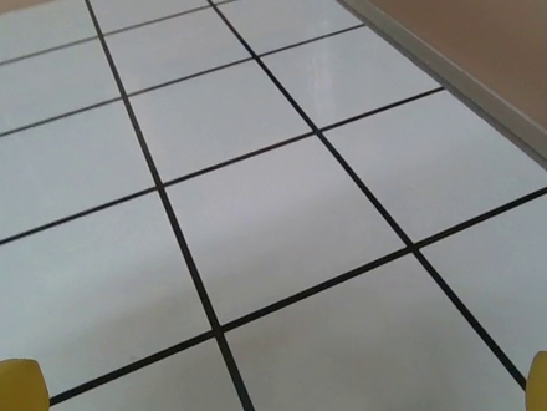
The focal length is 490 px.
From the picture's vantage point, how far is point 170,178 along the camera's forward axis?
284 millimetres

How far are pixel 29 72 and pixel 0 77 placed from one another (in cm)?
2.2

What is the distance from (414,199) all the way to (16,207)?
0.22m

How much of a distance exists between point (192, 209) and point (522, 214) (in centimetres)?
17.1

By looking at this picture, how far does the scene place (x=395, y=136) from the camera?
0.964 feet

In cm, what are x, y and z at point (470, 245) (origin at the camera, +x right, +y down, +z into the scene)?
(9.5, 1.9, 23.6)

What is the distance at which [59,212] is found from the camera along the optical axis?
271 millimetres

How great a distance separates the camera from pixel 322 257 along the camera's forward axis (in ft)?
0.78

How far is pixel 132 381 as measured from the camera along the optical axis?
20.2 centimetres

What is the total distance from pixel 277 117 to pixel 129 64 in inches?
5.43

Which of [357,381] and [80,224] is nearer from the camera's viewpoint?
[357,381]

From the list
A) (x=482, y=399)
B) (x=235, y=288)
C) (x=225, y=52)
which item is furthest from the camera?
(x=225, y=52)

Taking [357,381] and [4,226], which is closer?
[357,381]

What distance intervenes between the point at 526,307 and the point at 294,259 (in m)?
0.10

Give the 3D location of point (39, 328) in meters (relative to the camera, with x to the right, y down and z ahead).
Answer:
(-0.106, 0.056, 0.222)

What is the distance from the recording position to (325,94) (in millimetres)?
329

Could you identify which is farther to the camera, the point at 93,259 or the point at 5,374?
the point at 93,259

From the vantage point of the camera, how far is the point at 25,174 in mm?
295

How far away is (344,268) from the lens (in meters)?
0.23

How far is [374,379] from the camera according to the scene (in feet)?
0.64

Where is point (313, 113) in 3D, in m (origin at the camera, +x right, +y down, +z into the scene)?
(0.026, -0.059, 0.315)

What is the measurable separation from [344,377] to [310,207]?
0.307ft

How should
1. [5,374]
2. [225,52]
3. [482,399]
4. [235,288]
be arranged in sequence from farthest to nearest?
[225,52], [235,288], [482,399], [5,374]
